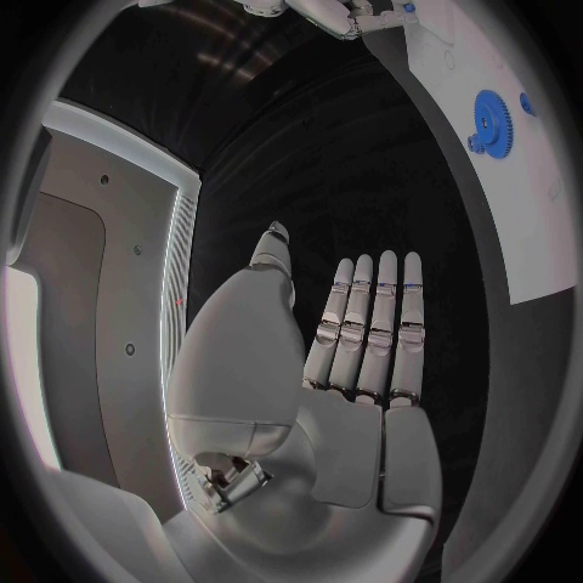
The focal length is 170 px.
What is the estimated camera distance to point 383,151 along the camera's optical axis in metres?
0.473

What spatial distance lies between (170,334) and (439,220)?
156.7cm

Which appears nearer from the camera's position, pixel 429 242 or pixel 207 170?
pixel 429 242

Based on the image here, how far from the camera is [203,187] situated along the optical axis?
4.328ft

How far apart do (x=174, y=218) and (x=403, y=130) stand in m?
1.593

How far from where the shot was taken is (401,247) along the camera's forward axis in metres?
0.425

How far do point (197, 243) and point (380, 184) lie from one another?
1.287 m

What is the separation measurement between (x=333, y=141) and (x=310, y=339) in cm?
65.9

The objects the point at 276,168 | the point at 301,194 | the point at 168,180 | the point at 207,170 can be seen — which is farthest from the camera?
the point at 207,170

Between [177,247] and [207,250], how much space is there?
0.364m

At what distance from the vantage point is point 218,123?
1012mm

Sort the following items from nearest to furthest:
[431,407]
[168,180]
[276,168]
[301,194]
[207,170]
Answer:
1. [431,407]
2. [301,194]
3. [276,168]
4. [168,180]
5. [207,170]

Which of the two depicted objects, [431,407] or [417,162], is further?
[417,162]

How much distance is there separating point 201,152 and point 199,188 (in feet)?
0.947

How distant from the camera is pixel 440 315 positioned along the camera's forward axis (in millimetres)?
347

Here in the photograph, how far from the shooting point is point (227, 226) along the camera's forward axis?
0.938 meters

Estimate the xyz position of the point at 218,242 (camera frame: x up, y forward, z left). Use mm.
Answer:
(258, 982, 489)

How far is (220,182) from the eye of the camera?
3.641 ft

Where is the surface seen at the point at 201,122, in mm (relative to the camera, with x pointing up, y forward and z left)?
(1116, 954, 763)

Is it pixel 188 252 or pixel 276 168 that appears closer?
pixel 276 168

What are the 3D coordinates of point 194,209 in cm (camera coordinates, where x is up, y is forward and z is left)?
(61.6, 130.6, 91.9)

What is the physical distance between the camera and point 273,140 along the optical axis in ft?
2.669

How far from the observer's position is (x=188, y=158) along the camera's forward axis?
1.219 m
